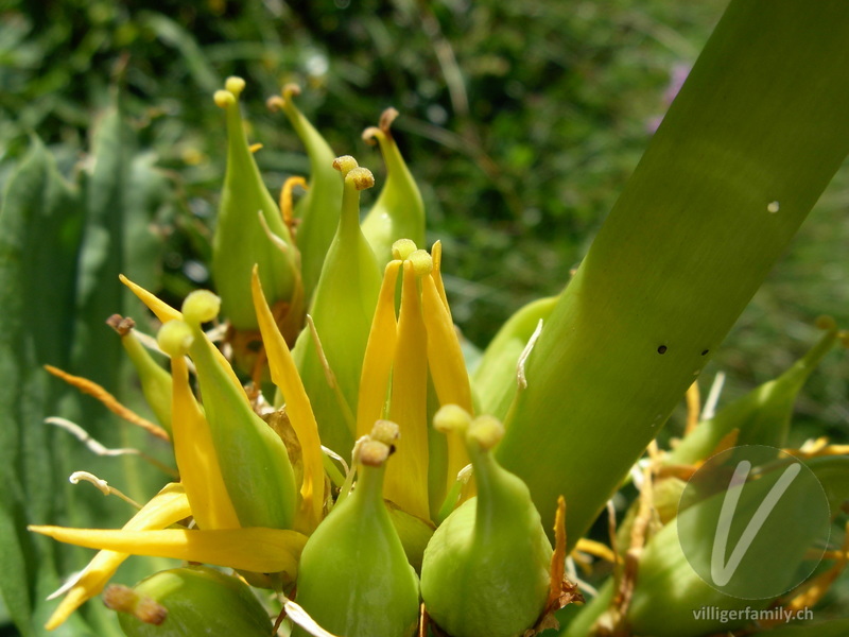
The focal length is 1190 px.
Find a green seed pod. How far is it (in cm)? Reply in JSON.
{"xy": [341, 319], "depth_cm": 11.3}
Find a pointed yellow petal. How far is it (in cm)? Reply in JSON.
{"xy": [195, 546], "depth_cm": 10.3}
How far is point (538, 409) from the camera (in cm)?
10.7
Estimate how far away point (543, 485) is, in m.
0.109
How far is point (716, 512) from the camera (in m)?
0.116
